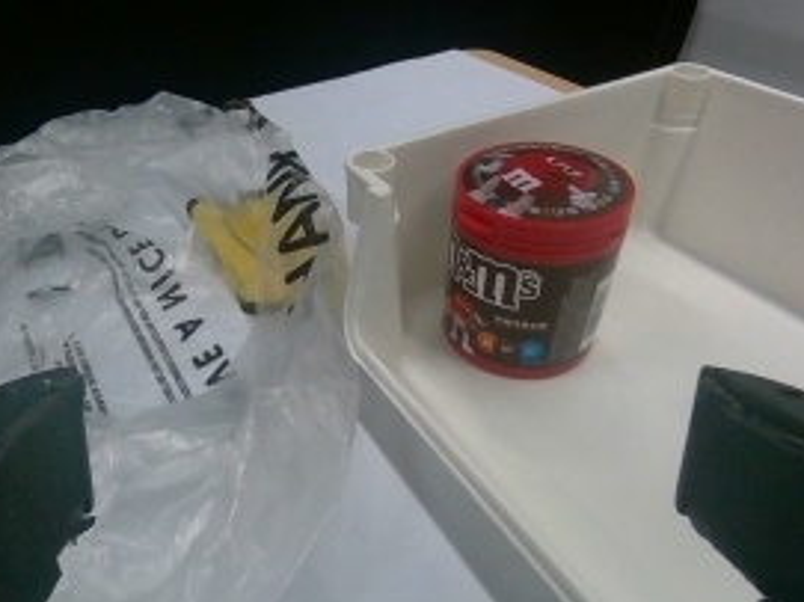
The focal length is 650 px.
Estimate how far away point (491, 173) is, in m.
0.24
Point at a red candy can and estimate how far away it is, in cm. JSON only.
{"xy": [535, 256], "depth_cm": 22.3}
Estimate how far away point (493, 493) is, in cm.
19.3
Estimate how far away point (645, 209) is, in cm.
33.4
